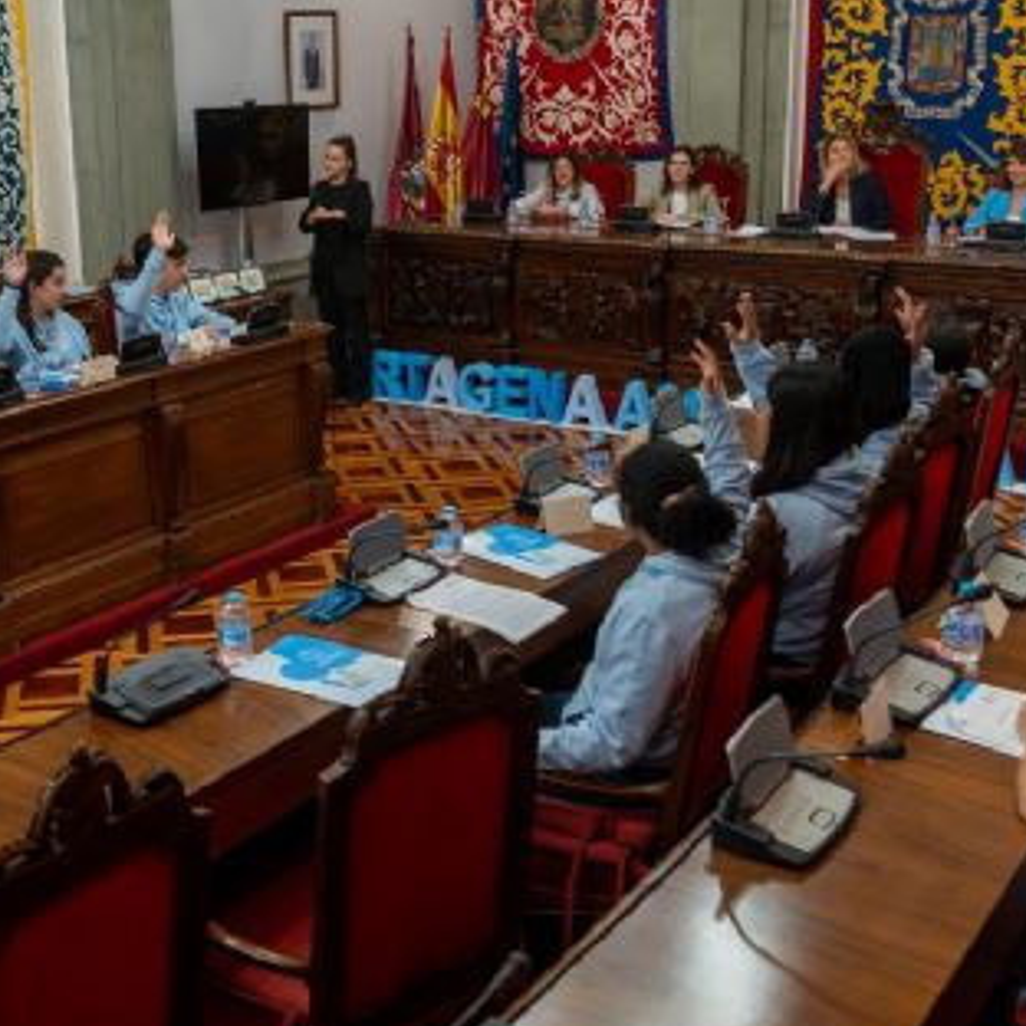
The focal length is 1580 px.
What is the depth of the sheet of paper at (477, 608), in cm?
358.8
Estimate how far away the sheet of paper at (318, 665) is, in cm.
324.2
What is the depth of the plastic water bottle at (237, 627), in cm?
327.3
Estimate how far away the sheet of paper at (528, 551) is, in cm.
395.7
